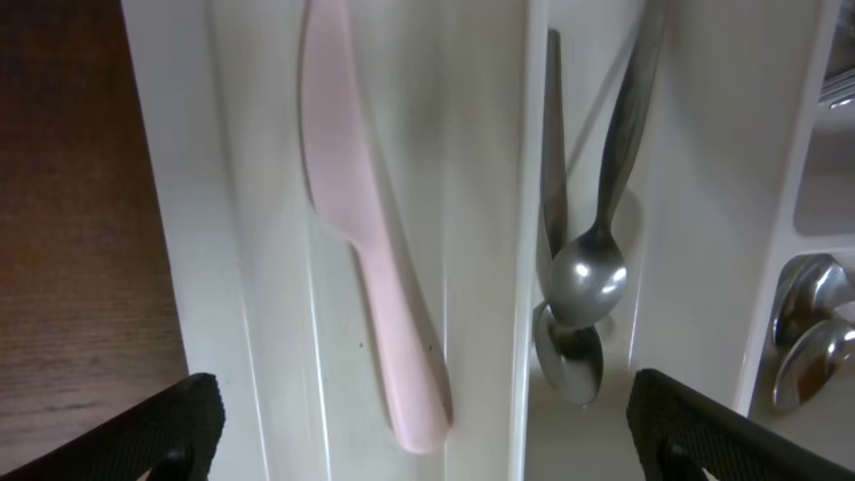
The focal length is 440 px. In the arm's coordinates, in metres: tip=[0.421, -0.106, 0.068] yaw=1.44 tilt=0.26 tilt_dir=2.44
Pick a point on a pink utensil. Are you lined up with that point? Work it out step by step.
Pink utensil: at (342, 182)
Where the gripper would land: (398, 282)
Offset right in the image: about -0.020 m
Offset up in the image: about 0.039 m
Image right, in the arm's axes = (cos(yaw), sin(yaw)) = (cos(1.44), sin(1.44)) = (0.130, 0.991)
Image up, in the arm's axes = (-sin(yaw), cos(yaw)) = (-0.991, 0.130)
Move = offset right * image right + offset up * image up = -0.020 * (0.130, 0.991) + 0.039 * (-0.991, 0.130) = (-0.041, -0.015) m
Target = tip + move = (0.421, -0.106) + (-0.041, -0.015) = (0.380, -0.121) m
Distance to move = sqrt((-0.041)^2 + (-0.015)^2) = 0.044 m
Lined up (within 0.02 m)? 0.044 >= 0.02, so no
